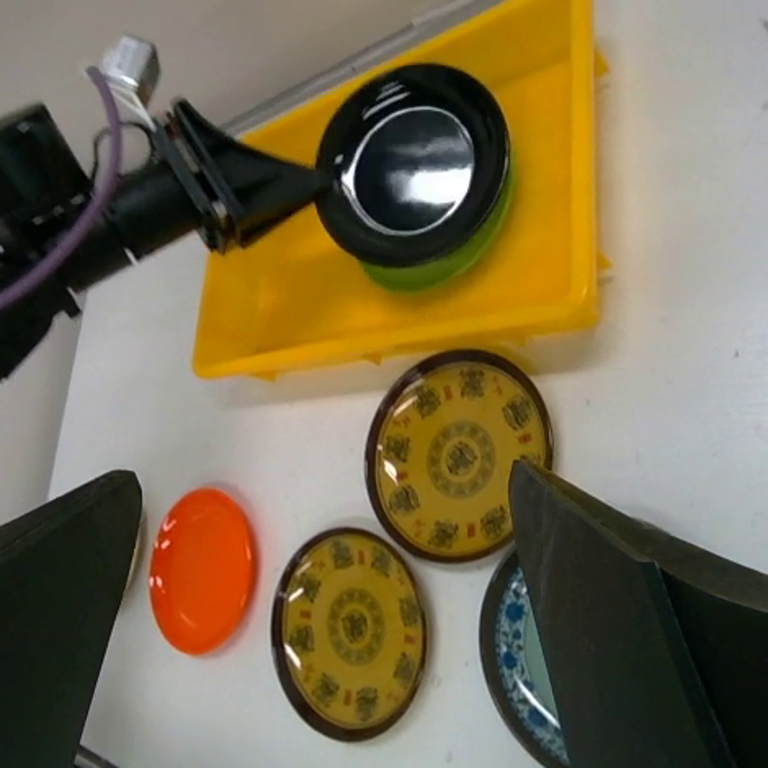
sideways move needed to align with the blue-grey plate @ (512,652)?
right 108 millimeters

Teleop check — nudging the hand 28 millimeters forward, would it still be short of the blue-grey plate?
yep

